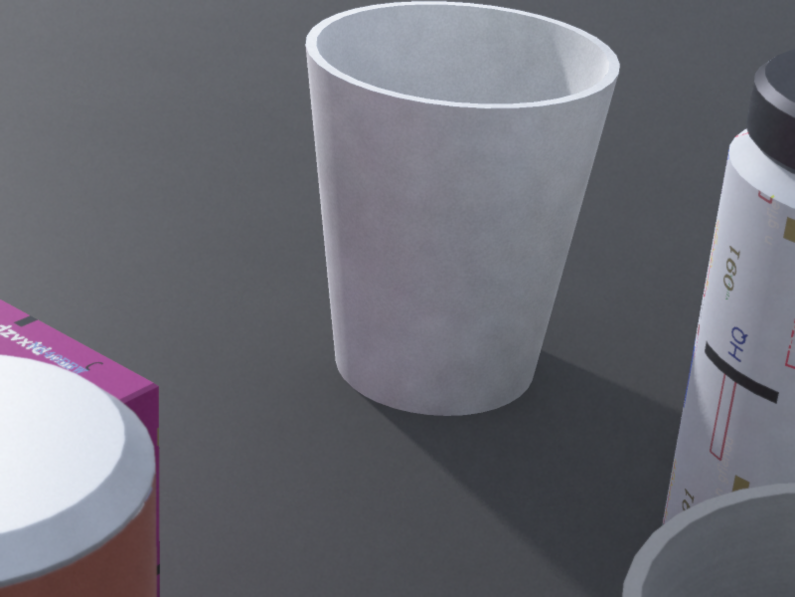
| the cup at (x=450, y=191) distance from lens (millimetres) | 429 |
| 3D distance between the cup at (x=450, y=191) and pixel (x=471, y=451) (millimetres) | 80 |
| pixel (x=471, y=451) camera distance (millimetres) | 459 |
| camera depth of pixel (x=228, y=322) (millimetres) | 516 |
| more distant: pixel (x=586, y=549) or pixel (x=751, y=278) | pixel (x=586, y=549) |
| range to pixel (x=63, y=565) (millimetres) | 196 |
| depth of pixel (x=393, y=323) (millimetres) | 459 |
